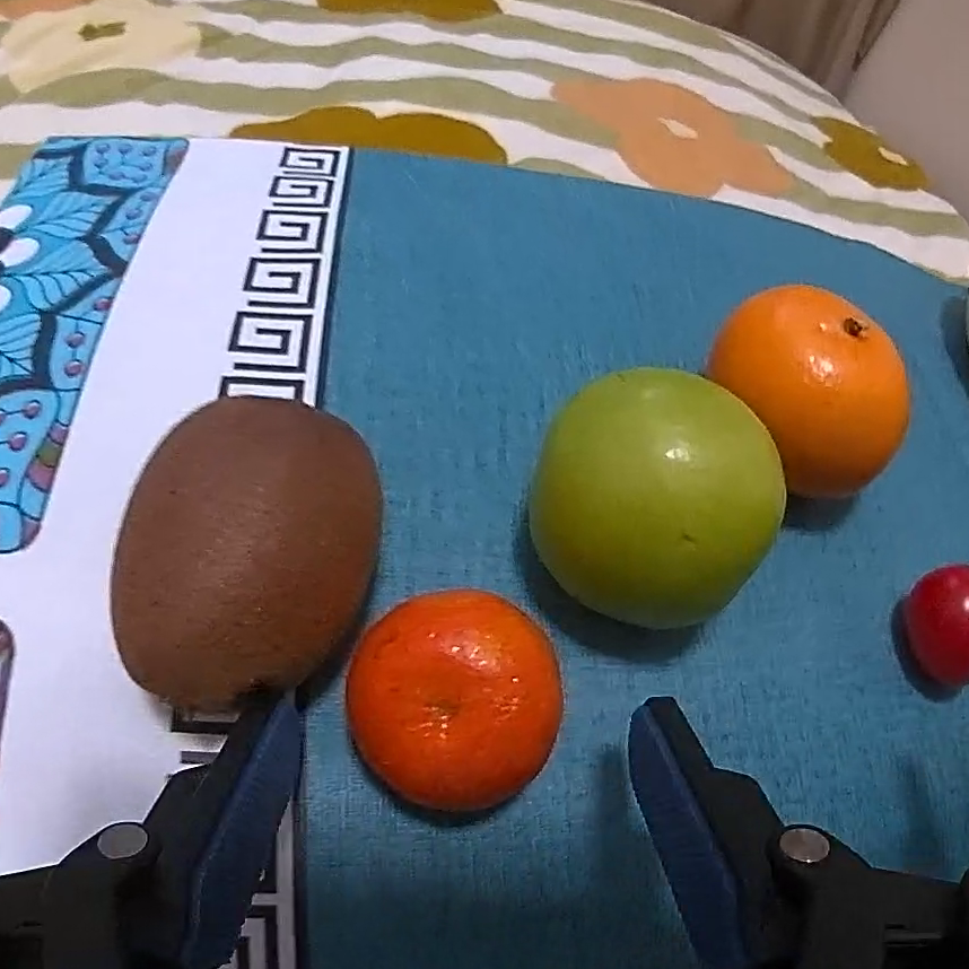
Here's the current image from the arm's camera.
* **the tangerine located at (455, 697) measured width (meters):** 0.037
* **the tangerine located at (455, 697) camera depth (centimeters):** 10.9
